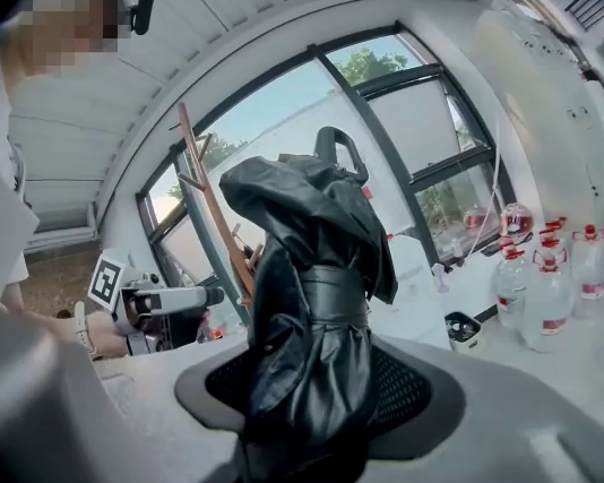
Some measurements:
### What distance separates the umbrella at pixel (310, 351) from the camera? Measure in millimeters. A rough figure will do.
80 millimetres

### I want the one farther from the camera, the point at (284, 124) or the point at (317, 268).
the point at (284, 124)

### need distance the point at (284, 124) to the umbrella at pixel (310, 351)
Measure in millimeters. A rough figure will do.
1581 millimetres

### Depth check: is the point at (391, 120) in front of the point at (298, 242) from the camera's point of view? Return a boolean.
false

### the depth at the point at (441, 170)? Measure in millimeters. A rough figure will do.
947 millimetres

